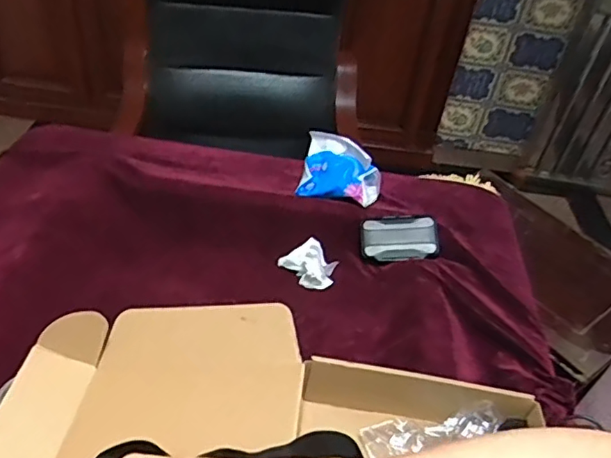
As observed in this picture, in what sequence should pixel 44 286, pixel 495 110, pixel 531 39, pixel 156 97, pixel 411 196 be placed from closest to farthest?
pixel 44 286 < pixel 411 196 < pixel 156 97 < pixel 531 39 < pixel 495 110

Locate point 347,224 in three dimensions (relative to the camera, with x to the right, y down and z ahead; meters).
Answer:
(0.071, -0.008, 0.942)

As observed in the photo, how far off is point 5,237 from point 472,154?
2335 mm

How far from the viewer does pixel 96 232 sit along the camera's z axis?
88.6cm

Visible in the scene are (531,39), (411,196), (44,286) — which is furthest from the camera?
(531,39)

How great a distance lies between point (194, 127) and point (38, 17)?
1061 millimetres

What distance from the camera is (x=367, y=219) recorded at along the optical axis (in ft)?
3.120

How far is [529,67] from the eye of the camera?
8.214 ft

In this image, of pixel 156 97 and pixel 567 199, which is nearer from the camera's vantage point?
pixel 156 97

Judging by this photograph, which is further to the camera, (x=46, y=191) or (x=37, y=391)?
(x=46, y=191)

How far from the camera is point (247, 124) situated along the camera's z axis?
158.6 centimetres

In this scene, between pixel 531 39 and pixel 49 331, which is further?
pixel 531 39

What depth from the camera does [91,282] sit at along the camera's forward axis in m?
0.833

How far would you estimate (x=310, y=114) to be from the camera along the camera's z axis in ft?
5.004

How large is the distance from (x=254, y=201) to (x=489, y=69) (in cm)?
199.7

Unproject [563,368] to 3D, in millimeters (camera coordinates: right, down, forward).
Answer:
(541, 293, 1186)

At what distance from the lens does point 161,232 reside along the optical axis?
2.993ft

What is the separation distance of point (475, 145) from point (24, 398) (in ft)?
8.061

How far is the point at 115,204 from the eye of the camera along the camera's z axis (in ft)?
3.030

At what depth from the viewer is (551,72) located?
2.521 m

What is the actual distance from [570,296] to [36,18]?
213.7cm

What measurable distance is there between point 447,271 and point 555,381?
220mm

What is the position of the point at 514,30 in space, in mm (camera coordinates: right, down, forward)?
(920, -876, 2490)
